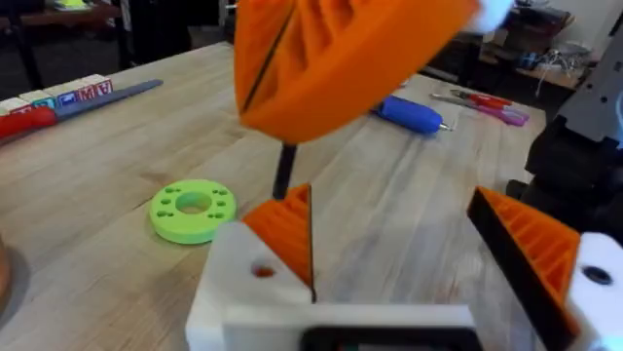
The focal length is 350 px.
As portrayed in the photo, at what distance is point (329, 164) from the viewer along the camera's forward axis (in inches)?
20.44

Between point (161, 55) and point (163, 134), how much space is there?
2370 mm

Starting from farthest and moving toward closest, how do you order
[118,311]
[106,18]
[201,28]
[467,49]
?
[201,28]
[467,49]
[106,18]
[118,311]

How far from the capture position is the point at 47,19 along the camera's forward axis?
4.010ft

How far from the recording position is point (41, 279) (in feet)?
1.014

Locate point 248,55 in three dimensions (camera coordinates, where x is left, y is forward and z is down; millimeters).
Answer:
(17, 99, -35)

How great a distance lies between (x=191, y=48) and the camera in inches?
102.38

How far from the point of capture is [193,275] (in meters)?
0.333

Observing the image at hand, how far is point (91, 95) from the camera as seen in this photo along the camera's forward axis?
1.820 ft

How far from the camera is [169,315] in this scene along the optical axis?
29.8 centimetres

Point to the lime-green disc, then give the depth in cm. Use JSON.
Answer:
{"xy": [193, 210], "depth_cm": 40.0}

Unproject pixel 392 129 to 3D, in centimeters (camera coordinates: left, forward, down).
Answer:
(-15.1, 63.9, -9.0)

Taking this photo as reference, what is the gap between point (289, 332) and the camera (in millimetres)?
127

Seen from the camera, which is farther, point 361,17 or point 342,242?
point 342,242

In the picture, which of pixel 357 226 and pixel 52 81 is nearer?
pixel 357 226

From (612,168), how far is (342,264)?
0.895 feet

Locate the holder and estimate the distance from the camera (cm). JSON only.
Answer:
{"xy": [167, 222], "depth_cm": 35.8}

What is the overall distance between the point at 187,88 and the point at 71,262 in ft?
1.351

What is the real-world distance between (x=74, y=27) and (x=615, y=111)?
12.971ft
